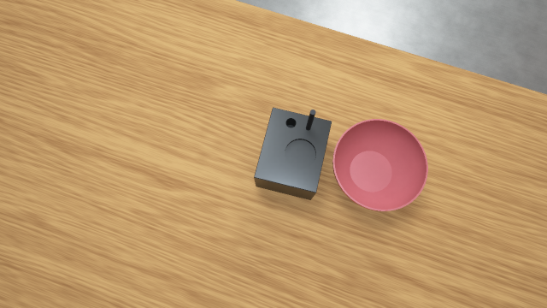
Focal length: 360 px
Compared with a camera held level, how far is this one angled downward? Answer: 75 degrees
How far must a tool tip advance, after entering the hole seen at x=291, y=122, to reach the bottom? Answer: 1.9 cm
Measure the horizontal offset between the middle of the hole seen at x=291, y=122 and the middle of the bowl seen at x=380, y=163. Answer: 9.5 cm
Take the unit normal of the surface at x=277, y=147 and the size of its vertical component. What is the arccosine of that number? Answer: 0 degrees
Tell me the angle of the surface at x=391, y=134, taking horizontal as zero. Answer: 60 degrees
